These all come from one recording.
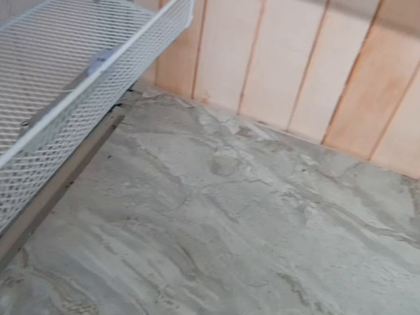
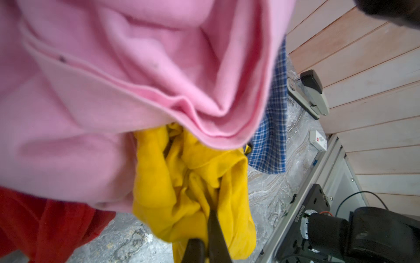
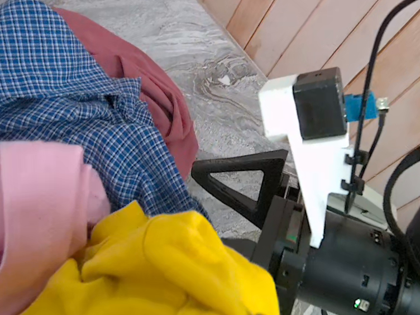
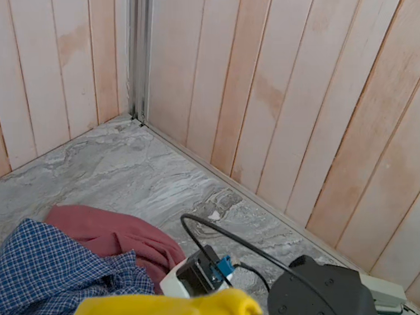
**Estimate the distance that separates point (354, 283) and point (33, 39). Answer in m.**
The distance is about 0.59 m.

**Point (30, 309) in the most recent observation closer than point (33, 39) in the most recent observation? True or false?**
true

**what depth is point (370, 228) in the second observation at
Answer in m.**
The camera is 0.21 m from point (370, 228) in the second observation.

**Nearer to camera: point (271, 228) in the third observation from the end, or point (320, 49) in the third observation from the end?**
Point (271, 228) in the third observation from the end is closer to the camera.

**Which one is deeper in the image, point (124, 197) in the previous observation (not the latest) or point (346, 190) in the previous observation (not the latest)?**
Point (124, 197) in the previous observation (not the latest) is further.

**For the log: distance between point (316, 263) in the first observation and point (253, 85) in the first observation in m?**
Looks like 0.22 m.

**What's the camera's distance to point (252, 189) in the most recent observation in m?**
Roughly 0.79 m.

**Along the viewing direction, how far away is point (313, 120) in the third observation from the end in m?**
Maybe 0.42 m.

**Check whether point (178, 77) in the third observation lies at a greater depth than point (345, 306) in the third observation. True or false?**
true

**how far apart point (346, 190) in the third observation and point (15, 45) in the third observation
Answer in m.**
That's roughly 0.27 m.

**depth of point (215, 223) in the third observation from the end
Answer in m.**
Close to 0.08 m.

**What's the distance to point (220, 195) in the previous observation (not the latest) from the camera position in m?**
Point (220, 195) in the previous observation (not the latest) sits about 0.28 m away.

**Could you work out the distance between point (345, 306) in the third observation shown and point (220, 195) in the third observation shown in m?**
I get 0.11 m.

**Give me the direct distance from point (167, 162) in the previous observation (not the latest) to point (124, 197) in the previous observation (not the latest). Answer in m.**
About 0.04 m.

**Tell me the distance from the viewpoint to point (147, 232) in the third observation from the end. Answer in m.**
I'd estimate 0.17 m.

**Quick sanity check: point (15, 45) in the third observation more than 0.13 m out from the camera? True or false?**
true

